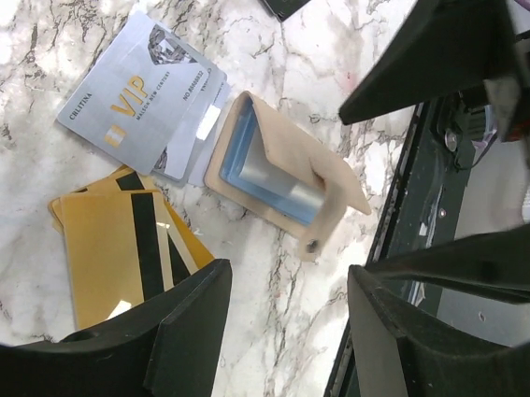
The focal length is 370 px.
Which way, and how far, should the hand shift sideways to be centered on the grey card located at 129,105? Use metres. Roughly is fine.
Left: 0.09 metres
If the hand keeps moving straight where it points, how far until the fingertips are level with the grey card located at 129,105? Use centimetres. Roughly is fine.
11 centimetres
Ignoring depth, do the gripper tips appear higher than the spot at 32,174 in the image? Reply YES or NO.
NO
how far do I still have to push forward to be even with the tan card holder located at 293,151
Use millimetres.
109 millimetres
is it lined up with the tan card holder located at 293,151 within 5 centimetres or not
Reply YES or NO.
YES
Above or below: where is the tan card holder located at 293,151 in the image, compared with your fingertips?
Above
